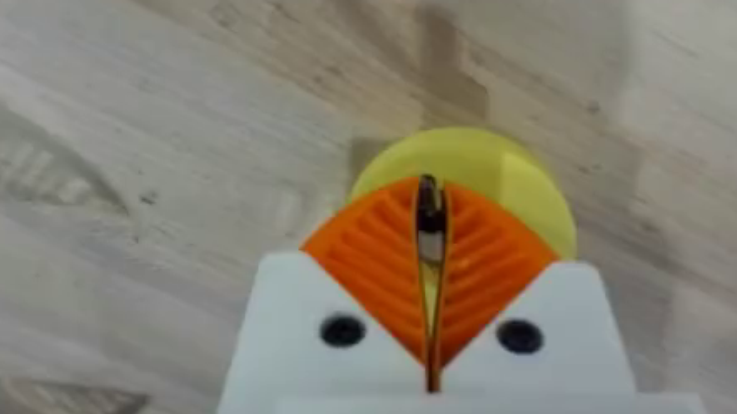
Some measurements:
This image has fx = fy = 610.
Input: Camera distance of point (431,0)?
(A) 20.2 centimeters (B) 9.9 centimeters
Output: A
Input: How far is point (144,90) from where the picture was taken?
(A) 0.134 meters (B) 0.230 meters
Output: B
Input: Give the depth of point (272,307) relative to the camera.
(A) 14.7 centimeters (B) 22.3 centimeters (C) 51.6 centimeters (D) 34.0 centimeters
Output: A
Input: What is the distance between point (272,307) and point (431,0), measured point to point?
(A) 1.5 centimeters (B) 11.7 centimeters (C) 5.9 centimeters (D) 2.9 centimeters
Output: B
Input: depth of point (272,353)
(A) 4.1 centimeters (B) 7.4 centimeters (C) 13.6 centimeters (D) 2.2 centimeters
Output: C
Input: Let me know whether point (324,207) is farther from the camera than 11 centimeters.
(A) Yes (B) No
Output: A
